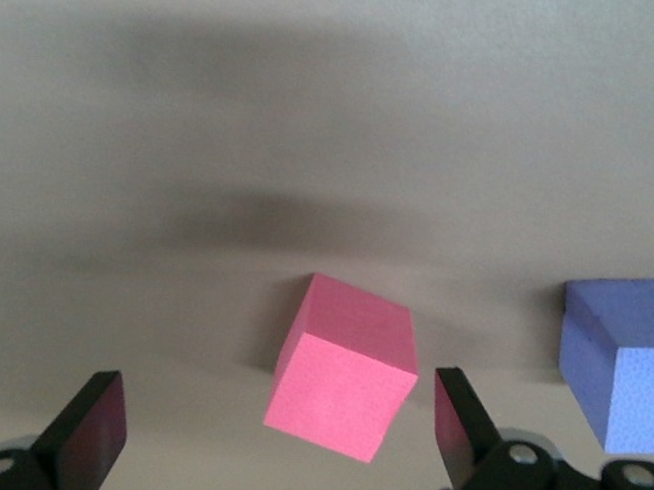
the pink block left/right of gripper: Right.
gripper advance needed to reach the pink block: 8.4cm.
